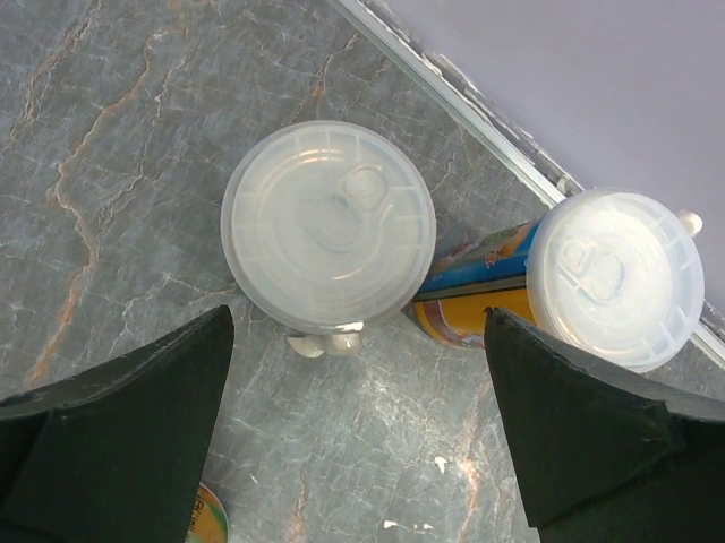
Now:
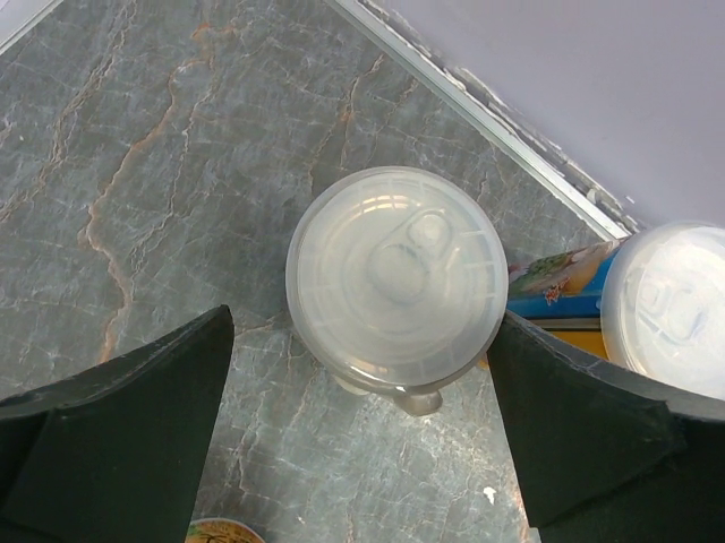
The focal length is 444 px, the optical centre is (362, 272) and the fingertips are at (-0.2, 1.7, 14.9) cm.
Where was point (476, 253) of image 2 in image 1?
[406, 208]
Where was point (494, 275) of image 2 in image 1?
[422, 228]
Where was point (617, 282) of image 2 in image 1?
[543, 240]
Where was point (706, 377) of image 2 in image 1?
[620, 334]
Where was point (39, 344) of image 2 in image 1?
[3, 296]
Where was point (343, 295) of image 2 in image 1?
[275, 235]
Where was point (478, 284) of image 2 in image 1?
[407, 236]
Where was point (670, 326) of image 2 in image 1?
[591, 285]
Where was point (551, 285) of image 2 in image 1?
[491, 250]
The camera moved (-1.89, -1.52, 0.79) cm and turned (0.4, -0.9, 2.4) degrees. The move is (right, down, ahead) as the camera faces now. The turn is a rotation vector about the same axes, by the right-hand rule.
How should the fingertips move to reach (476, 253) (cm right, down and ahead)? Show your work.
Same point in image 1: (406, 208)
Lens distortion: small
Corrected for the turn = (406, 208) rotated by (-0.4, 0.9, -2.4) degrees = (410, 209)
Parallax in x = 410 - 476 = -66 px
Pixels from centre = 410 - 362 = 48 px
Depth = (focal length * move right - pixels from centre * move ahead) / parallax = (444 * (-1.89) - 48 * 0.79) / (-66) = (-839.16 - 37.92) / (-66) = -877.08 / (-66) = 13.3 cm
Right of the camera = (x - centre x) * depth / focal length = (476 - 362) * 13.3 / 444 = 3.4 cm
Down from the camera = (y - centre y) * depth / focal length = (253 - 272) * 13.3 / 444 = -0.6 cm
From the fingertips = (right, down, depth) - fingertips = (3.4, -0.6, 13.3) - (-0.2, 1.7, 14.9) = (3.6, -2.3, -1.6) cm
Would closing now pinch that exact spot? no
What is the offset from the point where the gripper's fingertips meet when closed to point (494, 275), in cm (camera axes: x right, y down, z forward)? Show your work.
Same point in image 1: (422, 228)
Lens distortion: small
Corrected for the turn = (422, 228) rotated by (-0.4, 0.9, -2.4) degrees = (427, 228)
Parallax in x = 427 - 494 = -67 px
Pixels from centre = 427 - 362 = 65 px
Depth = (focal length * move right - pixels from centre * move ahead) / parallax = (444 * (-1.89) - 65 * 0.79) / (-67) = (-839.16 - 51.35) / (-67) = -890.51 / (-67) = 13.3 cm
Right of the camera = (x - centre x) * depth / focal length = (494 - 362) * 13.3 / 444 = 4.0 cm
Down from the camera = (y - centre y) * depth / focal length = (275 - 272) * 13.3 / 444 = 0.1 cm
From the fingertips = (right, down, depth) - fingertips = (4.0, 0.1, 13.3) - (-0.2, 1.7, 14.9) = (4.2, -1.6, -1.6) cm
Would closing now pinch that exact spot? no
